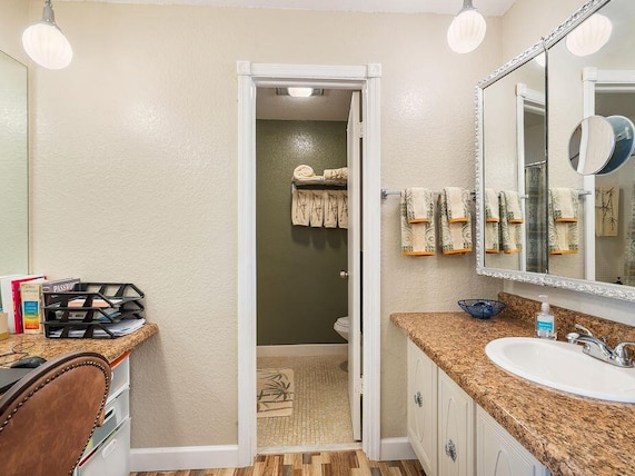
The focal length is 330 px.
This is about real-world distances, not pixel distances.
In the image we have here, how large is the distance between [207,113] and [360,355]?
1649 mm

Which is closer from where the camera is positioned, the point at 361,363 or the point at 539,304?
the point at 539,304

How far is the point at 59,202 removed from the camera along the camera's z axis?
5.97 ft

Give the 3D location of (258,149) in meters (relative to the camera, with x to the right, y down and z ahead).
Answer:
(-0.61, -0.93, 3.50)

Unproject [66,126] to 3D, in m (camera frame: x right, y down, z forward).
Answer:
(-1.34, -0.60, 1.82)

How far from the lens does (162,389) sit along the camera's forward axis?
1.86 meters

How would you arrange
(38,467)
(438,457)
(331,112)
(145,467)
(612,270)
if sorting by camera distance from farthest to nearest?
(331,112) > (145,467) > (438,457) > (612,270) > (38,467)

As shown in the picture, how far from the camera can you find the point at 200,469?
6.04ft

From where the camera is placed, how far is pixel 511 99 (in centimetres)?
166

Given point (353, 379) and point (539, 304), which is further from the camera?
point (353, 379)

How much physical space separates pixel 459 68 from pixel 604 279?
1.35m

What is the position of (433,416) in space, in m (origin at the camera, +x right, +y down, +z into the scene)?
(0.52, 0.80, 1.49)

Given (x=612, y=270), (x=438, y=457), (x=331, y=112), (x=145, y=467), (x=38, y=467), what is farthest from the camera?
(x=331, y=112)

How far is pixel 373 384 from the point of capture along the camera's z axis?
1868 millimetres

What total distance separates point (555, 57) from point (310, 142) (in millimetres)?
2391

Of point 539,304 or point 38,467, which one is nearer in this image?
point 38,467

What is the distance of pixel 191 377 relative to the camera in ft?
6.12

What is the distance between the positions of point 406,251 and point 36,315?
72.4 inches

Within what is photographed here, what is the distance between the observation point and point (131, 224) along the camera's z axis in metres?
1.84

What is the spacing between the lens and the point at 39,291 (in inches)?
63.2

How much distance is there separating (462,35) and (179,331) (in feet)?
6.44

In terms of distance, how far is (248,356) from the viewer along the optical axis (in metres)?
1.84

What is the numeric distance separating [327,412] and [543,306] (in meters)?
1.65
